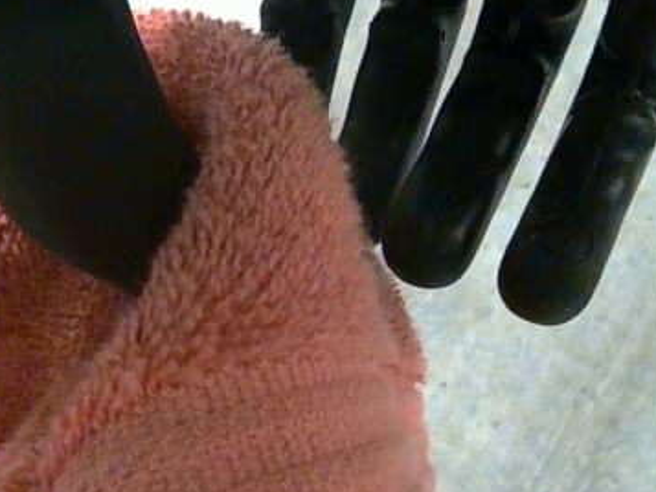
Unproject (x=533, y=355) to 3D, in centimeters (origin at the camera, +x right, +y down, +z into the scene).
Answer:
(20.0, 10.7, 70.1)

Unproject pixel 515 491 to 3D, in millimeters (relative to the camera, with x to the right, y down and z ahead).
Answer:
(177, 231, 667)

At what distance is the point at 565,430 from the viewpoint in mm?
663

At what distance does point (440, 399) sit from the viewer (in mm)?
734

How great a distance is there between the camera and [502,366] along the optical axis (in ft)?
2.342

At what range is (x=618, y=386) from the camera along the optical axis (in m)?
0.652

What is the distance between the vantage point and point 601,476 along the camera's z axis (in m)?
0.634

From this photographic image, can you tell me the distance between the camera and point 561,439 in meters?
0.662

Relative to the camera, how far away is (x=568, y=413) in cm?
66.5

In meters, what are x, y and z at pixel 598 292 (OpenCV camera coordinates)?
(0.257, 0.045, 0.690)

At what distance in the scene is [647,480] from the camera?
24.17 inches

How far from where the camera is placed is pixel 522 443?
2.226 feet
